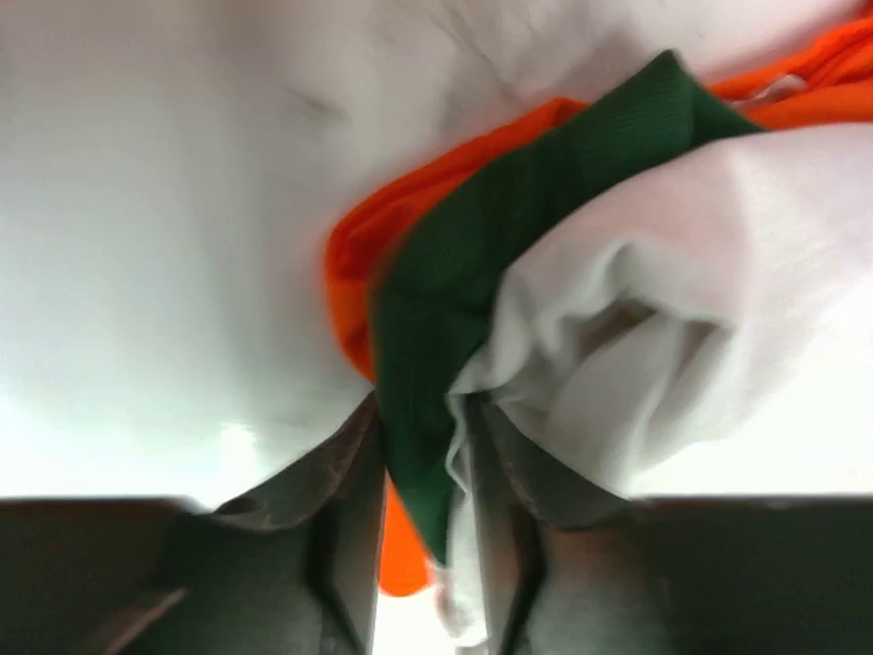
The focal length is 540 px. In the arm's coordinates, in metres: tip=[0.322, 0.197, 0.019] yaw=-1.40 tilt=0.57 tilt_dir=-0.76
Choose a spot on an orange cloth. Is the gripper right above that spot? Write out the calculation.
Orange cloth: at (835, 67)
Spot straight below the gripper: (427, 403)
Error right in the image ≈ 0.132 m
Error up in the image ≈ 0.081 m
Image right, in the arm's axes = (cos(yaw), sin(yaw)) = (cos(-1.40), sin(-1.40)) = (0.170, -0.985)
Image up, in the arm's axes = (-sin(yaw), cos(yaw)) = (0.985, 0.170)
Move = error right * image right + error up * image up = 0.132 * (0.170, -0.985) + 0.081 * (0.985, 0.170) = (0.102, -0.116) m
Goal = tip + move = (0.322, 0.197) + (0.102, -0.116) = (0.424, 0.081) m
Distance to move = sqrt(0.102^2 + (-0.116)^2) = 0.154 m
Lined up (within 0.02 m)? 0.154 >= 0.02, so no
